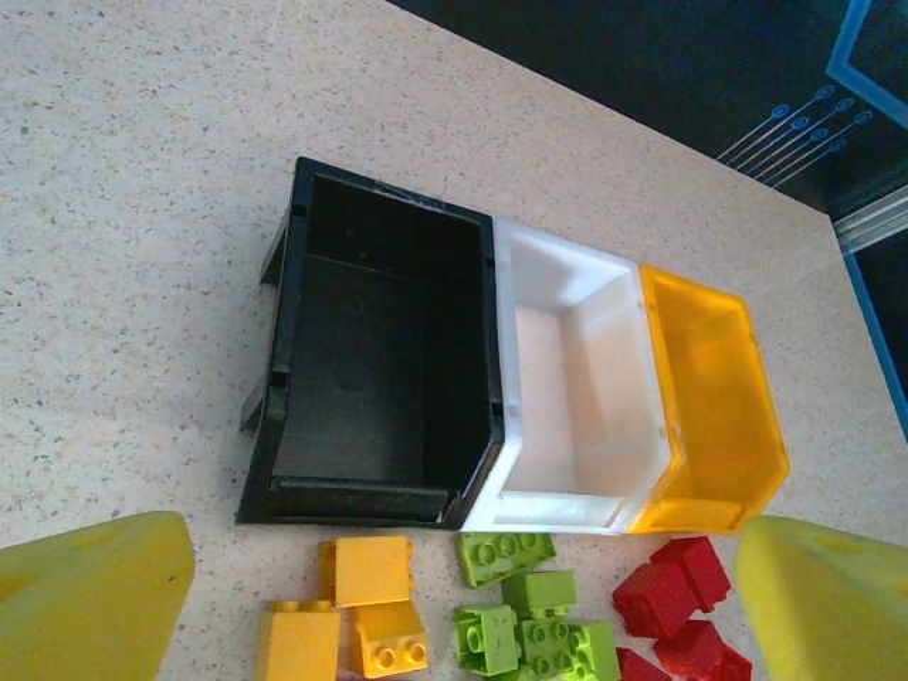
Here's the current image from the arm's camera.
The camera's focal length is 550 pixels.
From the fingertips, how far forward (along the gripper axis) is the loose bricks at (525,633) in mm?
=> 137 mm
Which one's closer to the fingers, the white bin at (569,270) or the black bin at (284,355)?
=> the black bin
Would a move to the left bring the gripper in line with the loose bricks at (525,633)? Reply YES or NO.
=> NO
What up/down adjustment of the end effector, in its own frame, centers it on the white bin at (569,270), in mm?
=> 61 mm down
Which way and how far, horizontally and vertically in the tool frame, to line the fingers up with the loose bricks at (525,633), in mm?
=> 37 mm right; 220 mm down
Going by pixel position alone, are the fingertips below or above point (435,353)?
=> below
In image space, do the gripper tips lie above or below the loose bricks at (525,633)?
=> above
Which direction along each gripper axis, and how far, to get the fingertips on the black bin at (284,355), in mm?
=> 78 mm left; 42 mm down; 142 mm forward
